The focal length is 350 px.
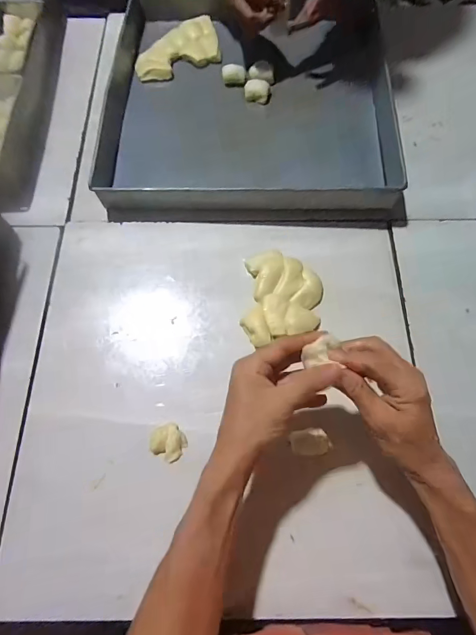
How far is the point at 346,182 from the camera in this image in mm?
550

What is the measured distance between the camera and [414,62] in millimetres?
677

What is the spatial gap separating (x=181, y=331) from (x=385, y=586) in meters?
0.373

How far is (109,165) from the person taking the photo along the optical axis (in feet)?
1.851

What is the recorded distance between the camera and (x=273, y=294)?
477mm

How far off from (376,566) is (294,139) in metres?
0.618

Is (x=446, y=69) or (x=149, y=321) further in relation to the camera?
(x=446, y=69)

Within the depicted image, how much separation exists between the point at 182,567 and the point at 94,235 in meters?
0.445

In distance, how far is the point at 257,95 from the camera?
2.035 ft

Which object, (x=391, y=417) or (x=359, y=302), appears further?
(x=359, y=302)

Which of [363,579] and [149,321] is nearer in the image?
[363,579]

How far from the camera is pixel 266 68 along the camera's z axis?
618mm

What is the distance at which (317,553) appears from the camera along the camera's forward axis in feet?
1.270

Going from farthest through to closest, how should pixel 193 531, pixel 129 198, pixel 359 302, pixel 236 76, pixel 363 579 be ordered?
pixel 236 76 > pixel 129 198 > pixel 359 302 > pixel 363 579 > pixel 193 531

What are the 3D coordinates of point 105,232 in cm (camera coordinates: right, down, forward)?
(-20.2, -13.0, 53.2)

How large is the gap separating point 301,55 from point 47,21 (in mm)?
462

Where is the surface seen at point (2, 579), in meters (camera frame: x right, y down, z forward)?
(-0.256, 0.284, 0.379)

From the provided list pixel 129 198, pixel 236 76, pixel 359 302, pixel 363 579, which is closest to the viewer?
pixel 363 579

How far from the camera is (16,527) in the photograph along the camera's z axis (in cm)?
39.7

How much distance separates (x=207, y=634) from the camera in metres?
0.270

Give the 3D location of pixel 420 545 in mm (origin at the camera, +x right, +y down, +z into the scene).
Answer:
(203, 253, 387)

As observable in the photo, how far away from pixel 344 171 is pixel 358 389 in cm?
39.2

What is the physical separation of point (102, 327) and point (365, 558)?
0.423 meters
